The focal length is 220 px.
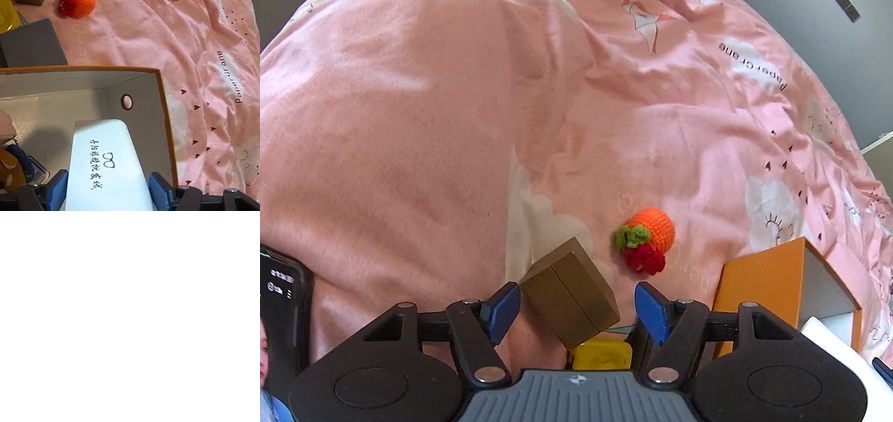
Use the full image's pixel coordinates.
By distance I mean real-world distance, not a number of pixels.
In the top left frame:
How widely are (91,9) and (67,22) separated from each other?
0.133 ft

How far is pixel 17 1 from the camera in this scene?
0.858 feet

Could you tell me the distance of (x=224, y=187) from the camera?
57.7 centimetres

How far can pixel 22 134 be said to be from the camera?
255 mm

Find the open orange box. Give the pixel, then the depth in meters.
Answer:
[160,114], 0.283 meters

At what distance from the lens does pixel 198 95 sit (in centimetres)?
46.2

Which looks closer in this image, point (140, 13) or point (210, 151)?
point (140, 13)

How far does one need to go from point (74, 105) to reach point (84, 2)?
15.2cm

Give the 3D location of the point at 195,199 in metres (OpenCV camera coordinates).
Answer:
(0.029, 0.039, 0.084)

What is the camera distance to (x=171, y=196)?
0.095 metres

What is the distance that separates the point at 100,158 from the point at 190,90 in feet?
1.163

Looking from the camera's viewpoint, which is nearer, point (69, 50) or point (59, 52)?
point (59, 52)

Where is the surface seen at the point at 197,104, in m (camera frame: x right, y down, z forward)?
(0.145, -0.004, 0.460)

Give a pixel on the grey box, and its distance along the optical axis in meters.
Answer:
[31,43], 0.246 meters

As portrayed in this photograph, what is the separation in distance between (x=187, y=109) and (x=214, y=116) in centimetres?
14.9

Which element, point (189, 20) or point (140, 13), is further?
point (189, 20)

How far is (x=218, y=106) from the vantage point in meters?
0.575

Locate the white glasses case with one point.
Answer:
(106,169)

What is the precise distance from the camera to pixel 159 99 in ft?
0.919

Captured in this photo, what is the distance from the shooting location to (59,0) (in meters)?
0.287
